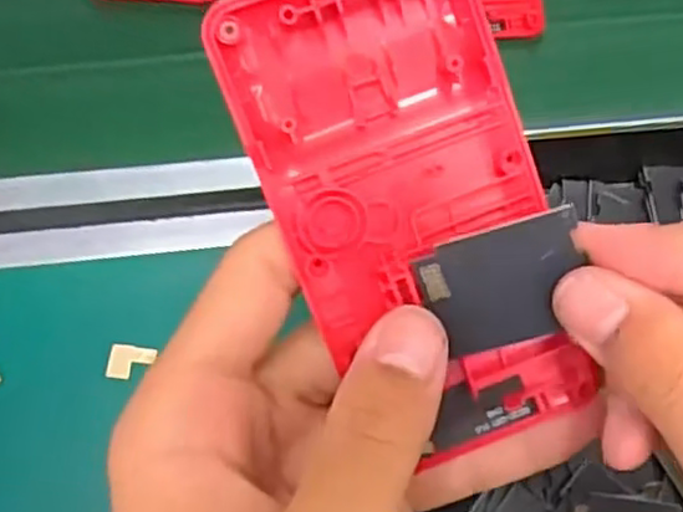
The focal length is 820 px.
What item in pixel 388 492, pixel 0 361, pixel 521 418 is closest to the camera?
pixel 388 492

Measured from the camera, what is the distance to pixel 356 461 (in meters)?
0.174

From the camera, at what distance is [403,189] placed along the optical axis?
191mm

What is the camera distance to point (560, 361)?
0.667ft

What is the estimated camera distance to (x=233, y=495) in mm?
174

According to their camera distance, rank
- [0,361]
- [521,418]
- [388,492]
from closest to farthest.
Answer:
[388,492]
[521,418]
[0,361]

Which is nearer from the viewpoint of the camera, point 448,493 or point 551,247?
point 551,247

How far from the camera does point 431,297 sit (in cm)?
19.4

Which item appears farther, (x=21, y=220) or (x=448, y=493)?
(x=21, y=220)

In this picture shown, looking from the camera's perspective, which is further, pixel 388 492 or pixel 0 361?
pixel 0 361

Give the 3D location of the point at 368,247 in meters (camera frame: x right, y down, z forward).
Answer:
(0.007, -0.002, 0.191)

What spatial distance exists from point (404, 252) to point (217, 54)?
0.202 feet

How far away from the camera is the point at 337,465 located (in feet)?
0.568

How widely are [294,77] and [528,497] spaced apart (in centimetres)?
17.5

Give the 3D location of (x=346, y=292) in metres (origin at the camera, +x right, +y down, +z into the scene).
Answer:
(0.001, 0.009, 0.193)

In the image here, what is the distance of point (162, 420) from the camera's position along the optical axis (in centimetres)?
17.6

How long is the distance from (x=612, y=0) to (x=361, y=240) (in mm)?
253

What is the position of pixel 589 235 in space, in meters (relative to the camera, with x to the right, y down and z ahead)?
(0.056, -0.005, 0.180)

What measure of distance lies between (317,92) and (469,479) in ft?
0.348

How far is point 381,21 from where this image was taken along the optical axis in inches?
7.44

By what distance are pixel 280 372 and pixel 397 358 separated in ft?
0.110

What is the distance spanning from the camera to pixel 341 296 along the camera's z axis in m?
0.194

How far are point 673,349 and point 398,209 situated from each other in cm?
6.9
